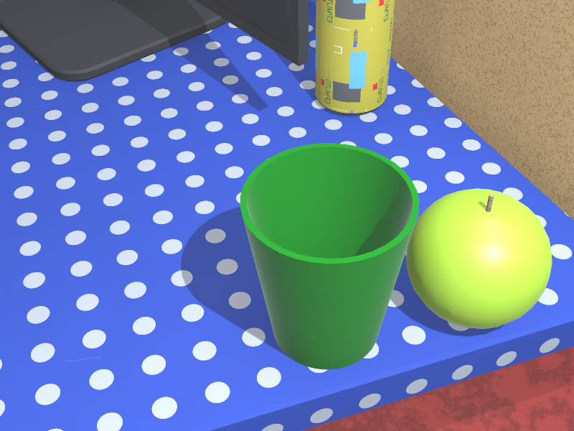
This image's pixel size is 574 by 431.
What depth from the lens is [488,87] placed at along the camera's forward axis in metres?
0.498

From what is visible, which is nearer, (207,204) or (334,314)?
(334,314)

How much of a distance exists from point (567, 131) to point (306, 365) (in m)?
0.207

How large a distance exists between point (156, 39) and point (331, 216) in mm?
289

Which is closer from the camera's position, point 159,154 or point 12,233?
point 12,233

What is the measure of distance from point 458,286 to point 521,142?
0.527 ft

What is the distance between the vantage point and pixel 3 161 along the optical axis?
1.685ft

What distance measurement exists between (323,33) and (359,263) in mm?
239

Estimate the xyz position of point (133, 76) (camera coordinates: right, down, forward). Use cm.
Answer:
(-12.0, -10.9, 58.7)

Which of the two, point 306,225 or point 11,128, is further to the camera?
point 11,128

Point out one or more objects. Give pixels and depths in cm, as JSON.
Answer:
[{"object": "cup", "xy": [328, 223], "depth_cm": 39.7}]

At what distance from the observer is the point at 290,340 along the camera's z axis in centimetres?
37.5

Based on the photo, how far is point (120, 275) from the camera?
1.428 ft

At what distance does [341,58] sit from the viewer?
1.671 ft

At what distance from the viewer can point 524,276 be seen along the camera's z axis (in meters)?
0.361

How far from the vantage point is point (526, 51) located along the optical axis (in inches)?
17.80

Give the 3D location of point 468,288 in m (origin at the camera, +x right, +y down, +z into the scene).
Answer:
(0.087, 0.035, 0.362)

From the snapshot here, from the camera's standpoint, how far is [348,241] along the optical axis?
1.313ft
